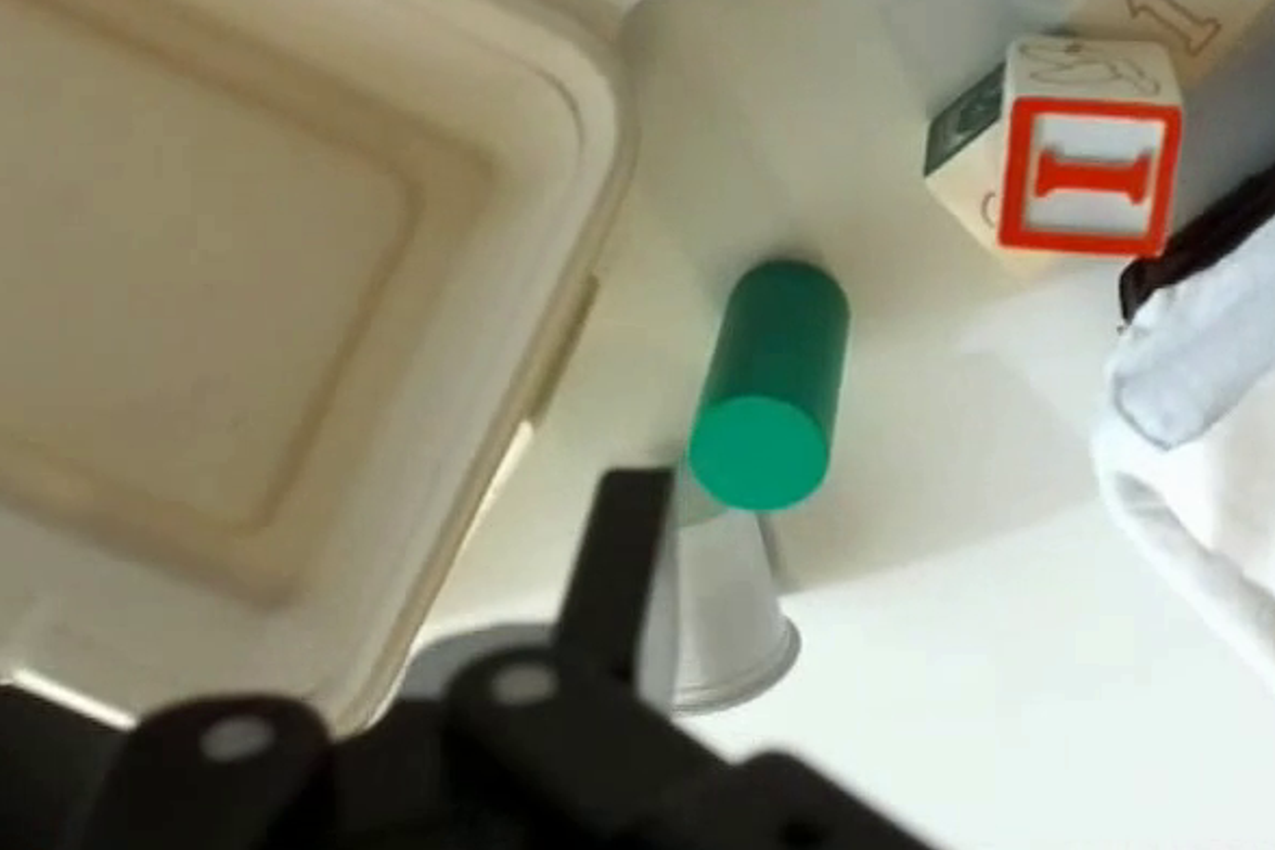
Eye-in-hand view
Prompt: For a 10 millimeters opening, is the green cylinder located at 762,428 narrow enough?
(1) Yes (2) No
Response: (2) No

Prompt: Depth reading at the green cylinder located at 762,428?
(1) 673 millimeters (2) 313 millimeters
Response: (2) 313 millimeters

